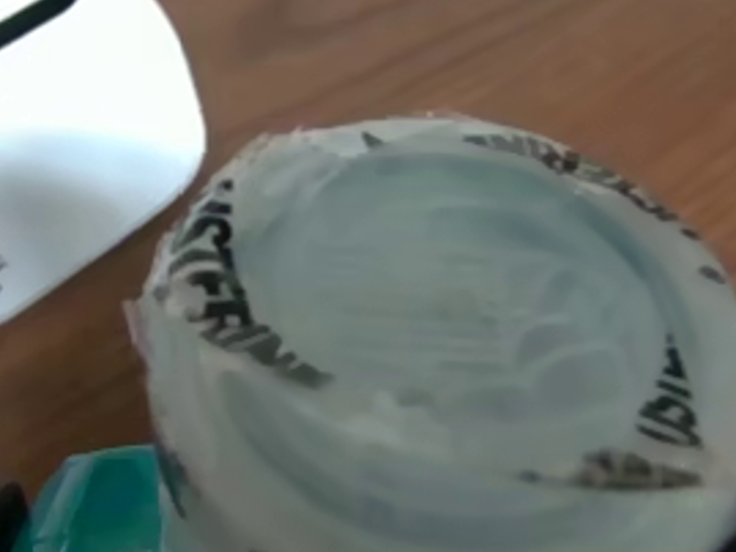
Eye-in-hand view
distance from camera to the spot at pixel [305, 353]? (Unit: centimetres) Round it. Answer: 6 centimetres.
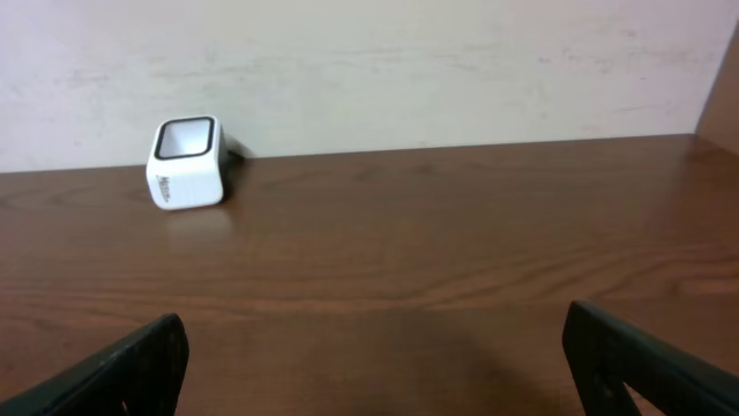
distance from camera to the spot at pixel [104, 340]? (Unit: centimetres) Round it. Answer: 31 centimetres.
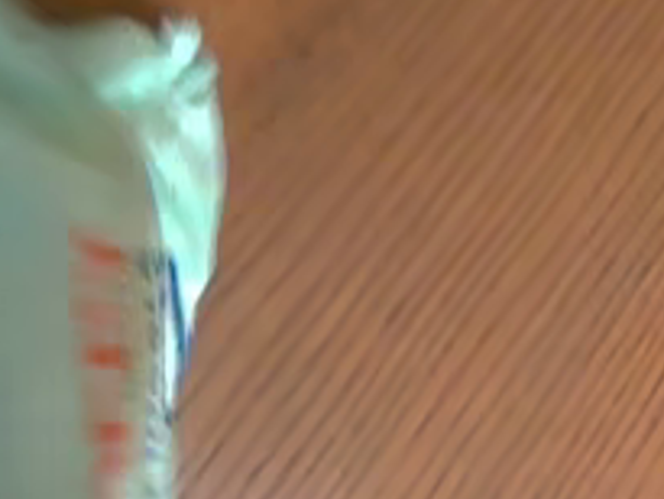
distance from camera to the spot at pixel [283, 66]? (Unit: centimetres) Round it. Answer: 16 centimetres.
